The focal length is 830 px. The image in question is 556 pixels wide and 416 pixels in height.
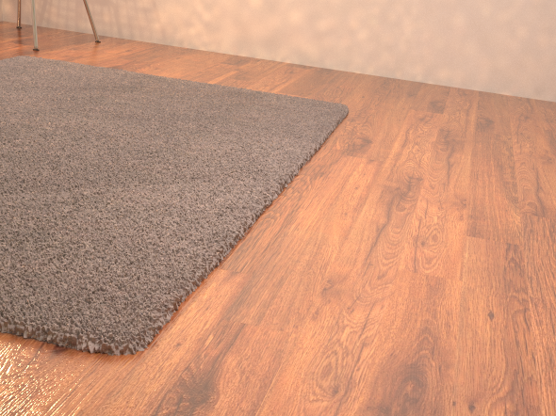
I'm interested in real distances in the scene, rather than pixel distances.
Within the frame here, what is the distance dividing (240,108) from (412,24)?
53.3 inches

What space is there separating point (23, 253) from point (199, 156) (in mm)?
812

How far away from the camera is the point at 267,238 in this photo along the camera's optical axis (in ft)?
5.62

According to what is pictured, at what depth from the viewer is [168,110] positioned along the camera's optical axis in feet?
8.75

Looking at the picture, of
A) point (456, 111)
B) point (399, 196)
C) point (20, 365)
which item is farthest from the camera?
point (456, 111)

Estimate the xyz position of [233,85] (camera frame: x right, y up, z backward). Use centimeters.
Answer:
(-17, 46, -333)

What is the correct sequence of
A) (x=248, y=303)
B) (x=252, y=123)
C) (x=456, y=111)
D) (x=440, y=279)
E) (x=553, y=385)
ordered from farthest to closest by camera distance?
(x=456, y=111)
(x=252, y=123)
(x=440, y=279)
(x=248, y=303)
(x=553, y=385)

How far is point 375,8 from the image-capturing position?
12.7ft

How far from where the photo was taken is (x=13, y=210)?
1.65 metres

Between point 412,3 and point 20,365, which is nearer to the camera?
point 20,365

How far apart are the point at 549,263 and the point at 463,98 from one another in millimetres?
1969

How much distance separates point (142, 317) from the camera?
125 cm

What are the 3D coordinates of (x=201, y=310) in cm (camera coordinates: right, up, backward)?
(-13, -17, -135)

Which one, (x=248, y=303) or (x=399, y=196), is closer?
(x=248, y=303)

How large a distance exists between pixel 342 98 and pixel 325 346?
2151mm

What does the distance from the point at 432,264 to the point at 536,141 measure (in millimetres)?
1436

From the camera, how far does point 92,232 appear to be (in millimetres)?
1567

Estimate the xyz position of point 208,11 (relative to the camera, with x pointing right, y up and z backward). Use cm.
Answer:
(-32, 89, -406)

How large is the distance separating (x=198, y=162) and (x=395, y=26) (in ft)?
6.61

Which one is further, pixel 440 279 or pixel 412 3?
pixel 412 3

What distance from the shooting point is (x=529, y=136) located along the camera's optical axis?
3.03 meters

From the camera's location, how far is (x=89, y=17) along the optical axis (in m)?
3.94

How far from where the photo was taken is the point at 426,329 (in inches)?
54.1
